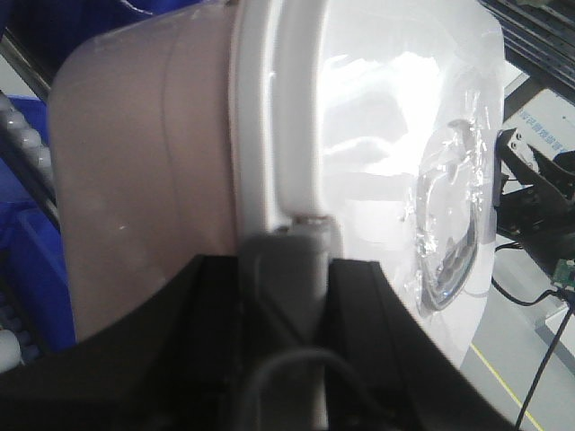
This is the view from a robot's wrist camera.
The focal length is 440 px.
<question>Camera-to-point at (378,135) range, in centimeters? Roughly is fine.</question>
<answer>It's 14 cm away.</answer>
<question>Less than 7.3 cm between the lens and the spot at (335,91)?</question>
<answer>nope</answer>
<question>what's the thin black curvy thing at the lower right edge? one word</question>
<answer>cable</answer>
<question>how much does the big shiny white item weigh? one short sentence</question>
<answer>Can't tell its weight from a photo.</answer>
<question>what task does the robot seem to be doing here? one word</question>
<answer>picking</answer>
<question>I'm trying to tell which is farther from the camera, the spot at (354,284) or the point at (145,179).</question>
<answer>I'd go with the point at (145,179).</answer>
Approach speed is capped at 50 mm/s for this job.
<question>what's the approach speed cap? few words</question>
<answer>50 mm/s</answer>
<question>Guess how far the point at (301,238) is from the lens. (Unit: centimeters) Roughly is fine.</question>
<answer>It's roughly 10 cm from the lens.</answer>
